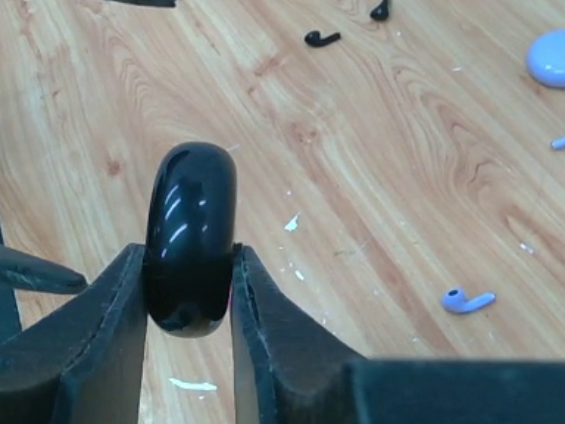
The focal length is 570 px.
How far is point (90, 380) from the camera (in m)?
0.074
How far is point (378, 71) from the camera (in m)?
0.492
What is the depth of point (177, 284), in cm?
12.5
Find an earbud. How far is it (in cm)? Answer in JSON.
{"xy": [456, 302], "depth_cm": 36.4}
